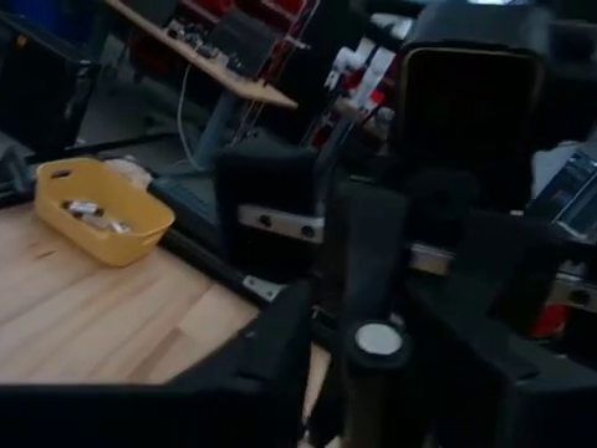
Q: Note to self: check how much farther the surface at column 483, row 52 is from the camera than the surface at column 47, row 403.
A: 0.09 m
Q: Note to self: check how much farther the surface at column 106, row 106 is from the camera than the surface at column 235, row 84.
A: 0.67 m
Q: Note to self: check how much farther the surface at column 292, row 98 is from the camera than the surface at column 192, row 239.
A: 2.84 m
Q: Tell me the distance between the camera and the surface at column 289, row 20.
A: 3.13 m
